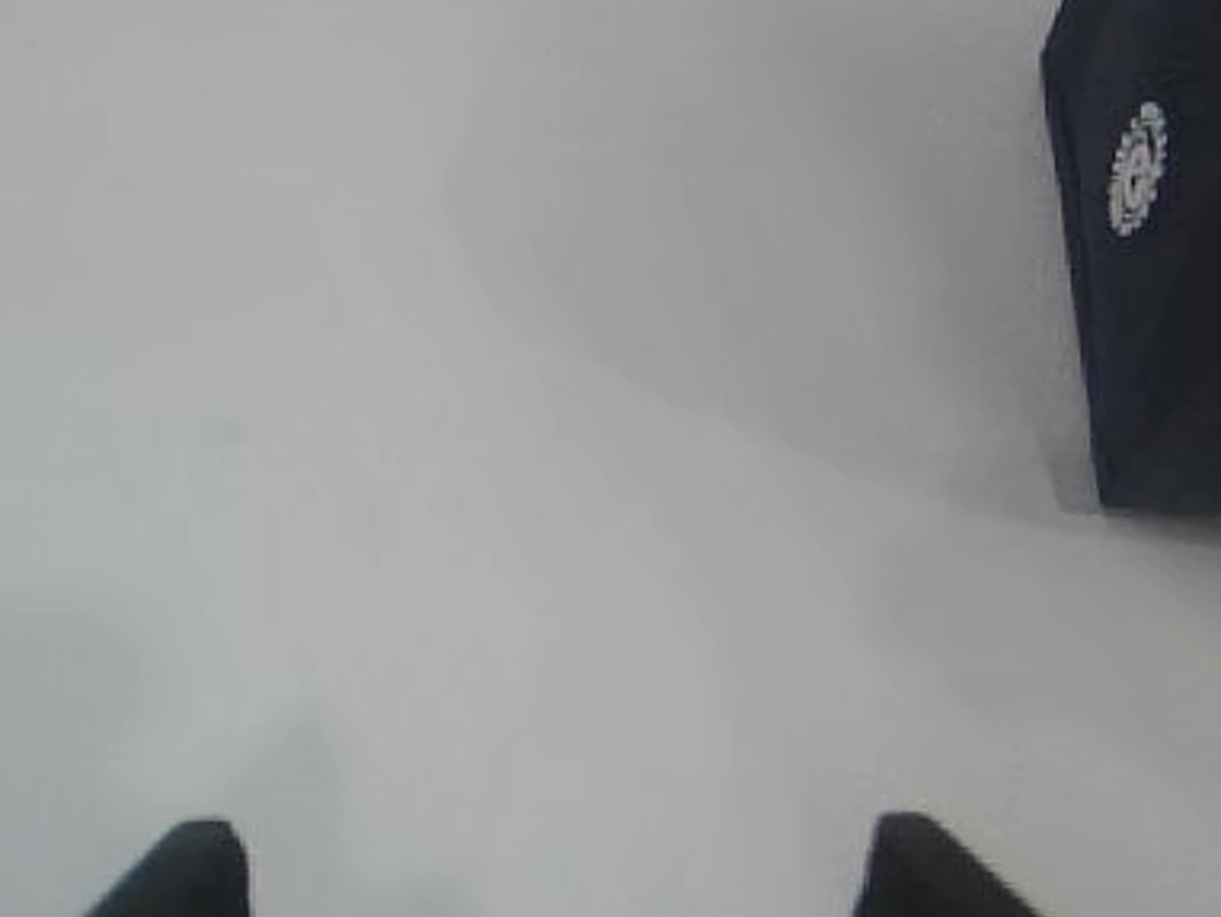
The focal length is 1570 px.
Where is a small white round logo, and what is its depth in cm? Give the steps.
Pixel: (1145, 142)
Edges: (1116, 235), (1158, 108)
Span in the image = √((1158 - 1116)² + (235 - 108)²) = 134 px
Physical span ≈ 3.7 cm
Distance from the camera = focal length · physical span / span in the image = 1570 · 3.7 / 134 = 43.4 cm
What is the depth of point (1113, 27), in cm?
48.3
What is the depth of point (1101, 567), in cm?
44.4
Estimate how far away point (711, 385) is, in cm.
49.5
